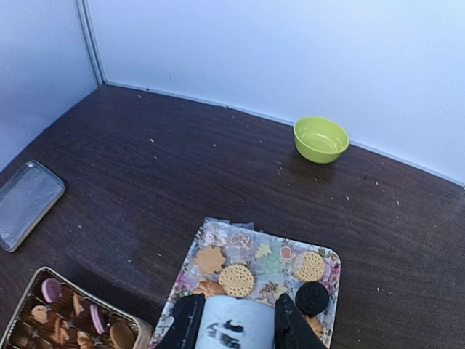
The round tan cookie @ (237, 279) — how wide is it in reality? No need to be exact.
approx. 4 cm
